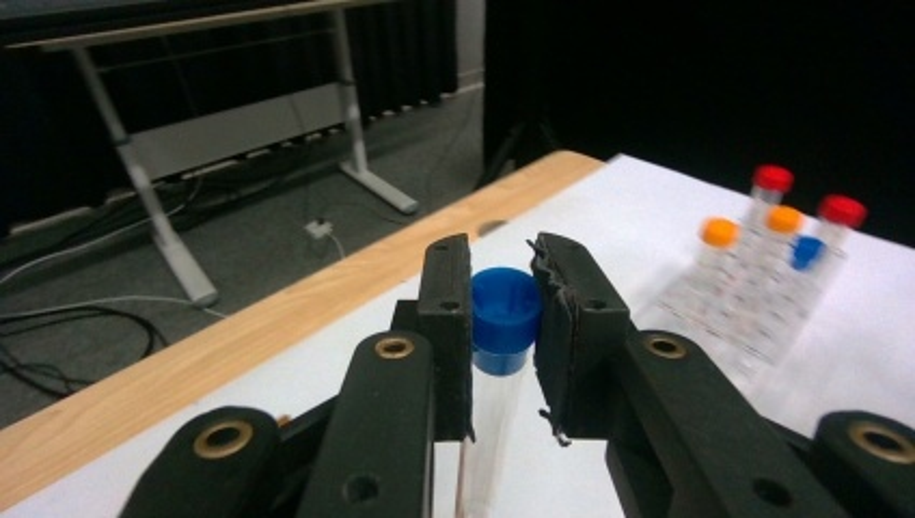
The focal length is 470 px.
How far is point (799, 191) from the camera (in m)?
0.89
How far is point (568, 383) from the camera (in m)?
0.08
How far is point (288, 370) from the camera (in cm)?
37.1
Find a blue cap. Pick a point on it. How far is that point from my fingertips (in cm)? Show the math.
Where the fingertips would meet: pixel (497, 290), depth: about 11.4 cm
Blue cap: pixel (506, 294), depth: about 9.1 cm
Ahead = object depth - fingertip depth = 9.1 - 11.4 = -2.3 cm
Right of the fingertips: about 0.0 cm
Down from the fingertips: about -0.1 cm
Straight-line distance = sqrt(ahead^2 + right^2 + down^2) = sqrt((-2.3)^2 + 0.0^2 + (-0.1)^2) = 2.3 cm
